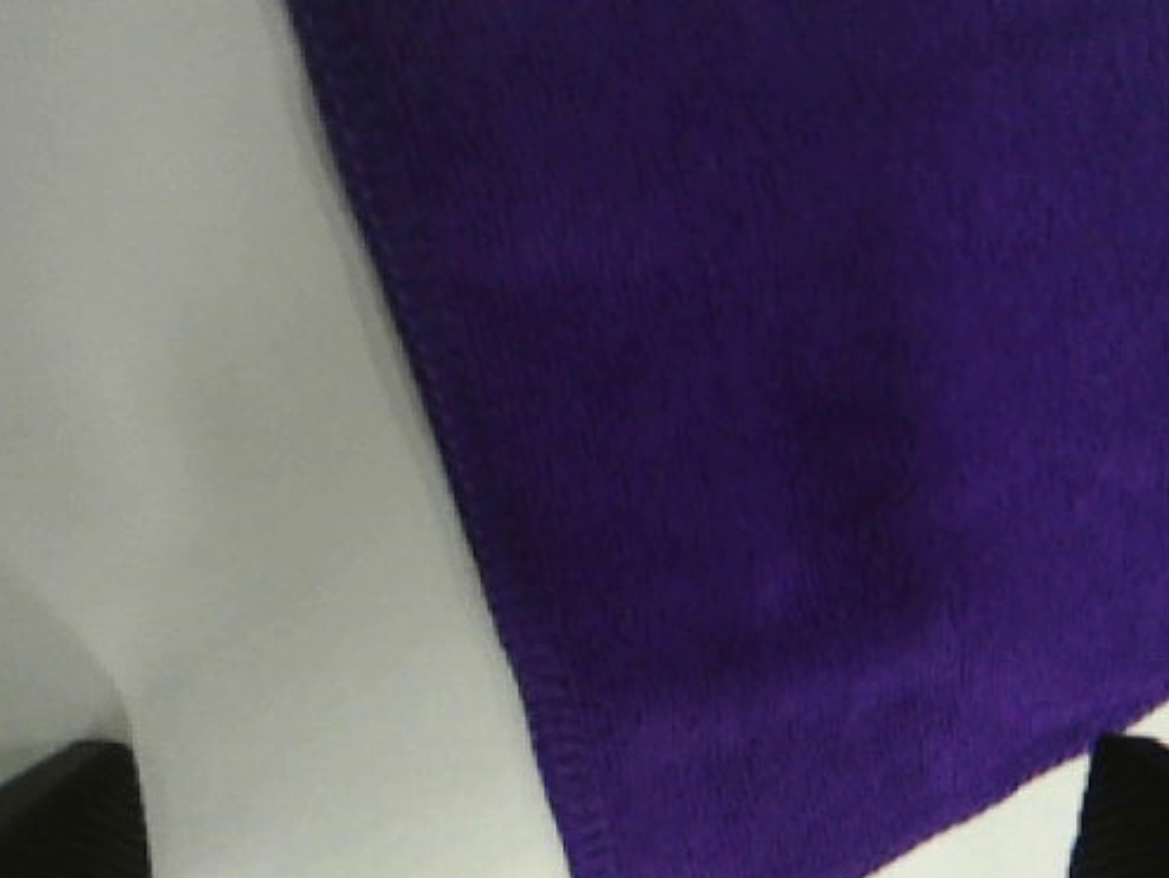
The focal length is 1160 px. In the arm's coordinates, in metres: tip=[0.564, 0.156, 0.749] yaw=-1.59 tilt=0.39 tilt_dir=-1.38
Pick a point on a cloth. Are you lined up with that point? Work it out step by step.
Cloth: pixel (890, 360)
Going straight down, the gripper lands at: (548, 742)
Error right in the image ≈ 0.045 m
Error up in the image ≈ 0.043 m
Image right, in the arm's axes = (cos(yaw), sin(yaw)) = (cos(-1.59), sin(-1.59)) = (-0.019, -1.000)
Image up, in the arm's axes = (-sin(yaw), cos(yaw)) = (1.000, -0.019)
Move = error right * image right + error up * image up = 0.045 * (-0.019, -1.000) + 0.043 * (1.000, -0.019) = (0.042, -0.046) m
Target = tip + move = (0.564, 0.156) + (0.042, -0.046) = (0.606, 0.110) m
Length of the move = sqrt(0.042^2 + (-0.046)^2) = 0.062 m
Lined up (within 0.02 m)? 0.062 >= 0.02, so no
